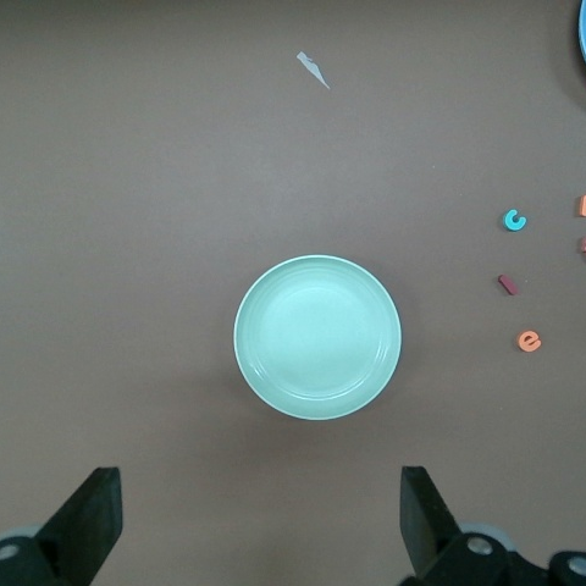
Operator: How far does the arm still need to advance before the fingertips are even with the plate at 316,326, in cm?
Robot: 41.4 centimeters.
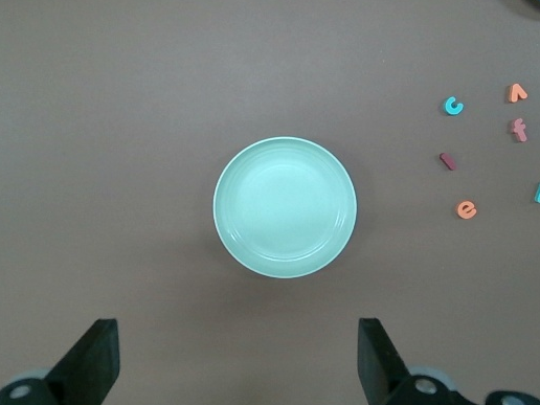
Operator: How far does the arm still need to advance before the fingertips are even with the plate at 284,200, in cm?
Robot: 41.4 centimeters.
